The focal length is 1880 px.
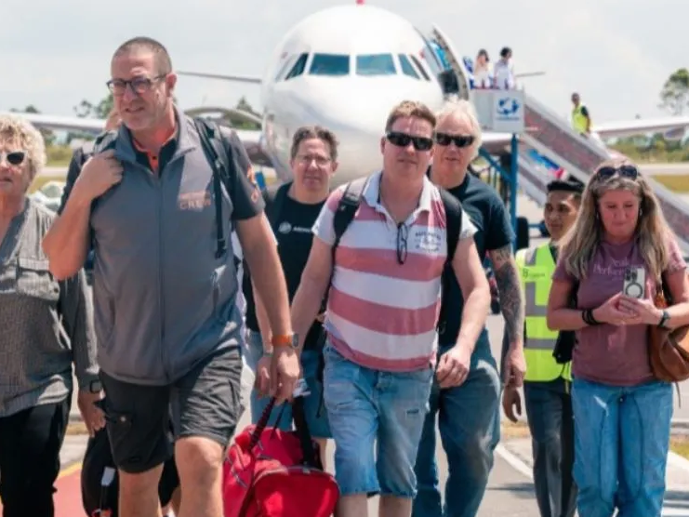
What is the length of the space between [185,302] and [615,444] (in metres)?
2.05

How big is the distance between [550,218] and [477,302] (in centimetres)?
200

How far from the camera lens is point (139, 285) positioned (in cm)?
648

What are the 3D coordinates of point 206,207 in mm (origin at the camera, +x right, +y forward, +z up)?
(-480, 6568, 177)

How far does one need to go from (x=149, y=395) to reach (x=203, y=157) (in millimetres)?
860

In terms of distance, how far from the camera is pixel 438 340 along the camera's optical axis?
827cm

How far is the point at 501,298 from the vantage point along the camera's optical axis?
8285 millimetres

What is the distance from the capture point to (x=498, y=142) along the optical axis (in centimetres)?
3235

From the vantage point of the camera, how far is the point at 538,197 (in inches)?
1493

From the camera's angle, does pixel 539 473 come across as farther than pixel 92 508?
Yes

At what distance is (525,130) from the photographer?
1254 inches

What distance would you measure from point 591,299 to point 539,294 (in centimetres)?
217

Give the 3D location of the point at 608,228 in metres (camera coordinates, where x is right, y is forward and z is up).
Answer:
(1.07, 7.64, 0.12)

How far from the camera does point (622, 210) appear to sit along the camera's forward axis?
7575 mm

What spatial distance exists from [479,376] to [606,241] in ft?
3.10

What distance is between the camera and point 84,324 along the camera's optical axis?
6925mm

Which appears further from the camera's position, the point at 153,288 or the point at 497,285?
the point at 497,285

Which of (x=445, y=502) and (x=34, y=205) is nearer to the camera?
(x=34, y=205)

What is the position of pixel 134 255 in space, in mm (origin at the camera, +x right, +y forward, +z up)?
(-722, 6465, 11)

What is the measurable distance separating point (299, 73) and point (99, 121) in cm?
1684

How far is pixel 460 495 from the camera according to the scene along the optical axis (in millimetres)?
8495
